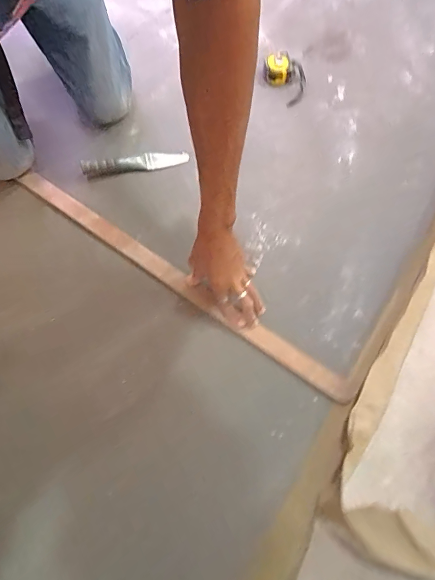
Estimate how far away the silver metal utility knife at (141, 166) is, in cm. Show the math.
Edge pixels: (82, 171), (189, 156)
True span across the line of sight ≈ 20.9 cm
Span in pixels = √((189 - 82)² + (171 - 156)²) = 108 px
Focal length ≈ 340 px
Distance = focal length · true span / span in pixels = 340 · 20.9 / 108 = 65.8 cm
